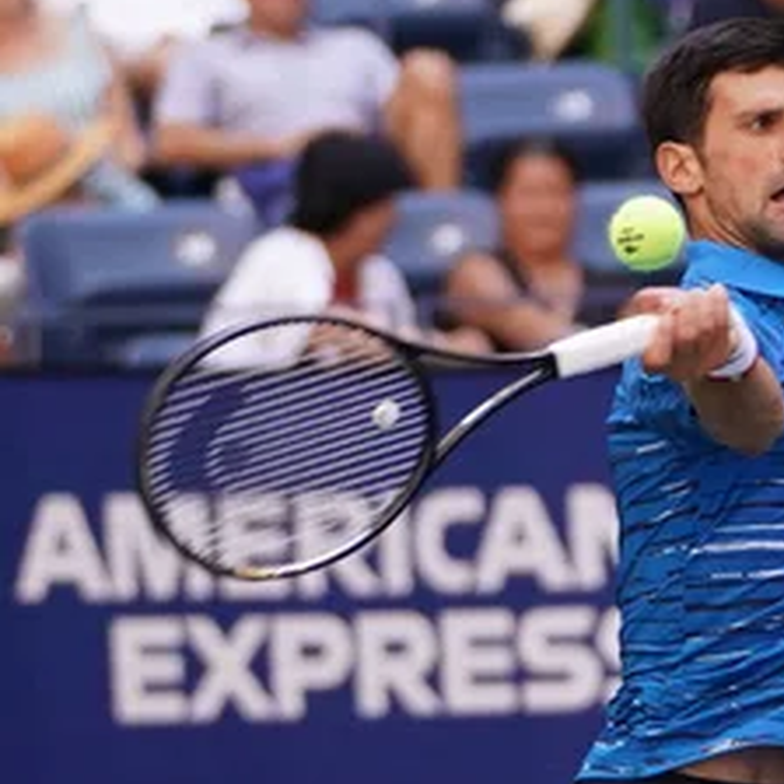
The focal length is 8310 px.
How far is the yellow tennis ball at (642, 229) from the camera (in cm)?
835.9
